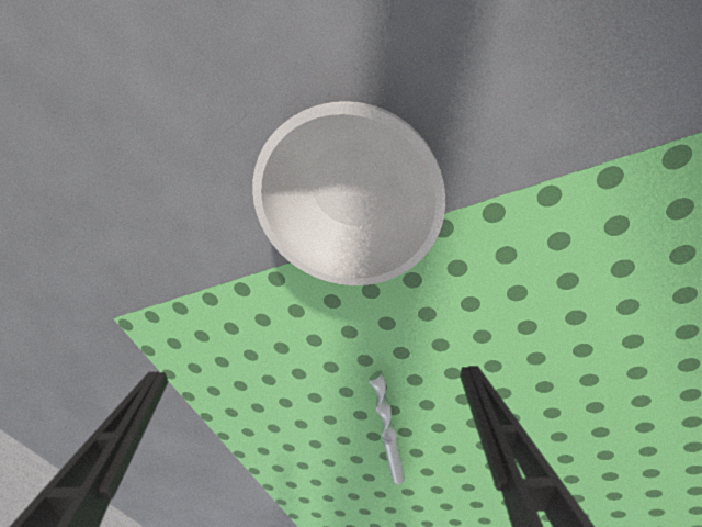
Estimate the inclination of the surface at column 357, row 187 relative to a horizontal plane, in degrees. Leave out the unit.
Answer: 0
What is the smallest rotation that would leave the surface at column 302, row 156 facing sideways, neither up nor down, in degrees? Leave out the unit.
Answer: 56
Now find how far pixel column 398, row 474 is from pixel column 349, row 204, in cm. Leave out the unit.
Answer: 24.9
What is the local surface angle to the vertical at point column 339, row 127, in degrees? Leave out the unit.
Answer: 54
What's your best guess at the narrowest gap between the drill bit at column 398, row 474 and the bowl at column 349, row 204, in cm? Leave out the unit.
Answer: 9.8
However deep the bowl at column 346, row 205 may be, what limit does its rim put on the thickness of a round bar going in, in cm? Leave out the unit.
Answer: 8.7
